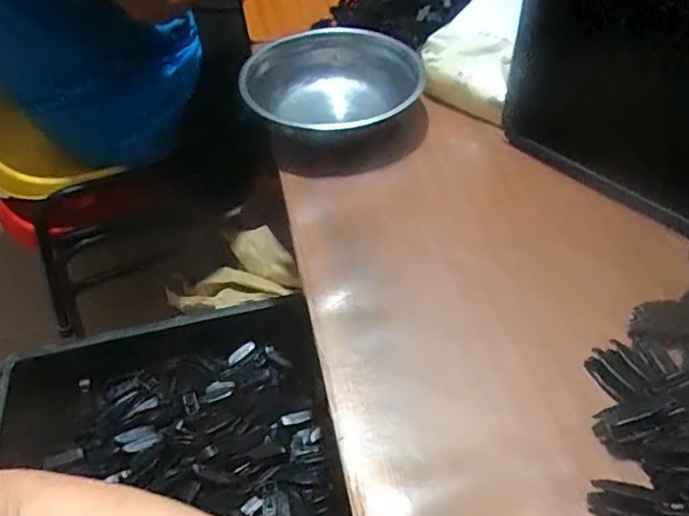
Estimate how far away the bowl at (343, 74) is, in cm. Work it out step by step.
Opposite edges: (238, 86), (425, 78)
Real span ≈ 22.6 cm
Apparent span = √((425 − 238)² + (86 − 78)²) = 187 px
Focal length ≈ 590 px
Distance = focal length × real span ÷ apparent span = 590 × 22.6 ÷ 187 = 71.3 cm
